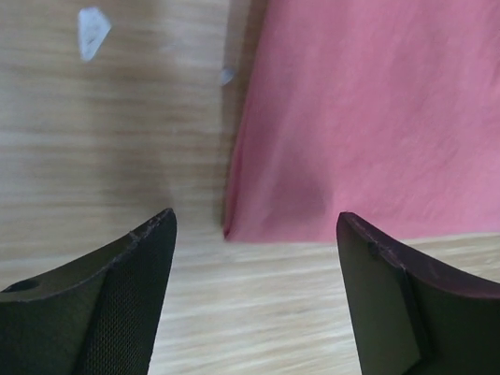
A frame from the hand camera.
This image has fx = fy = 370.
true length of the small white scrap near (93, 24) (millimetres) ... 15
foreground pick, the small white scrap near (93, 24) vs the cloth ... small white scrap
